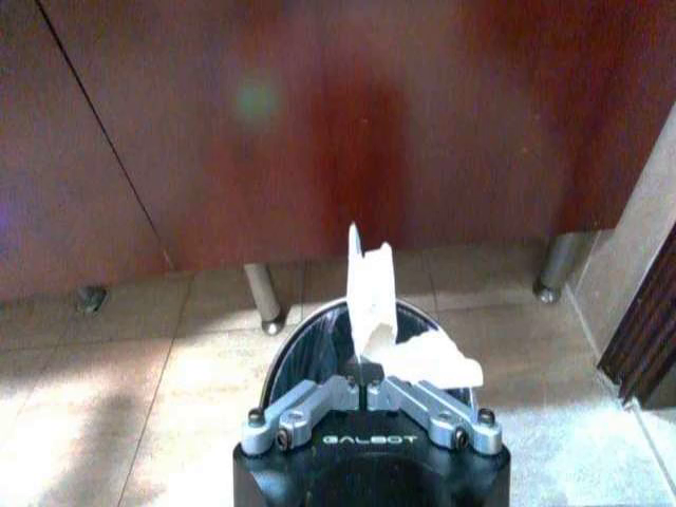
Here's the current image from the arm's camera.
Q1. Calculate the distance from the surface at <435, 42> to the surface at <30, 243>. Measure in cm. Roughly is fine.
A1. Roughly 67 cm

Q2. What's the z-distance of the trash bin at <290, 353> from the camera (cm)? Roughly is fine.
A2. Roughly 38 cm

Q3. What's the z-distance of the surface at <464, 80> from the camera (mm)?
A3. Roughly 423 mm

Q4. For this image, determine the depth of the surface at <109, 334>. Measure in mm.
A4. Roughly 820 mm

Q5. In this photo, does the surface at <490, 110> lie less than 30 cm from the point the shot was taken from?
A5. Nope

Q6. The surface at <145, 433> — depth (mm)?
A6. Roughly 673 mm

